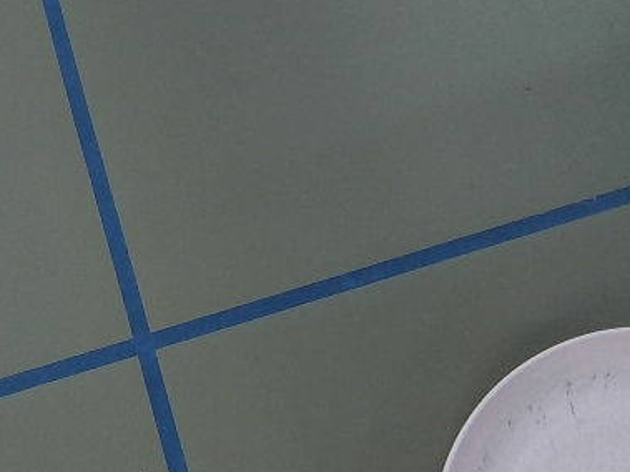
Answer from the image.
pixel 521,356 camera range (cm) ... 42.8
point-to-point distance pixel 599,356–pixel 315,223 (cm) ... 16.9
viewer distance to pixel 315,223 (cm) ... 44.5
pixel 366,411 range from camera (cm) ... 41.6
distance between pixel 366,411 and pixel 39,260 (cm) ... 20.3
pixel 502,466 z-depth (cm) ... 40.4
